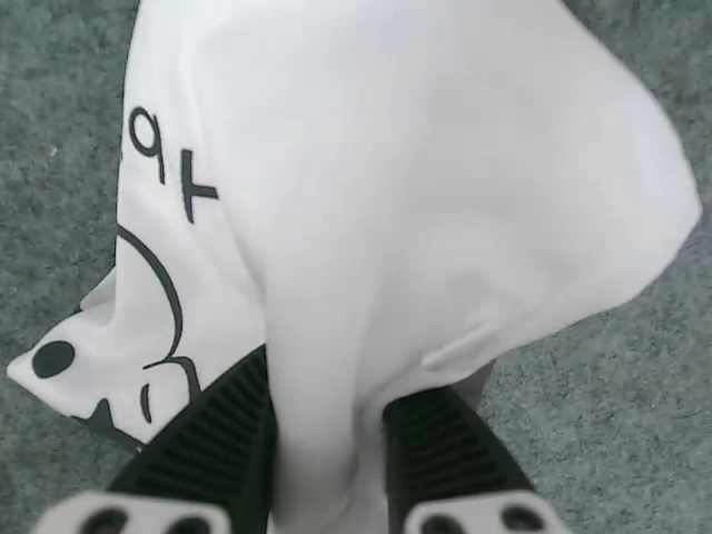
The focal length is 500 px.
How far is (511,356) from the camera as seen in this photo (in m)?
0.223

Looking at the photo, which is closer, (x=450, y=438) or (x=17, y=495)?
(x=450, y=438)

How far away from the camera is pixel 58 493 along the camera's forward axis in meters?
0.199

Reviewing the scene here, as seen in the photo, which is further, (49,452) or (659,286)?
(659,286)

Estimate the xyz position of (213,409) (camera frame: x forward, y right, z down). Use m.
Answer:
(0.098, -0.030, 0.028)

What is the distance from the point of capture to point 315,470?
10.8cm

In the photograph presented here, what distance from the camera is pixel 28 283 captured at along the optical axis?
0.597ft

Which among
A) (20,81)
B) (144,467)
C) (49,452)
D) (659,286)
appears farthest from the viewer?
(659,286)

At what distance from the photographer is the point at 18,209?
0.580ft

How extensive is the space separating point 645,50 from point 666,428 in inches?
6.86

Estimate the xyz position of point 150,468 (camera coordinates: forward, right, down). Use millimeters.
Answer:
(82, -35, 33)

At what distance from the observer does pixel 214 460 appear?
0.283 feet

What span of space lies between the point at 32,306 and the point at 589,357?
22.9 cm

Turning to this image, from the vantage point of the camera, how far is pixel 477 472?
86 mm

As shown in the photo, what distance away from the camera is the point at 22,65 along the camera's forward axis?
16.8cm

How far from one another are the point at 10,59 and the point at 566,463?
0.913 feet

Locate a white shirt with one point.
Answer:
(402, 188)
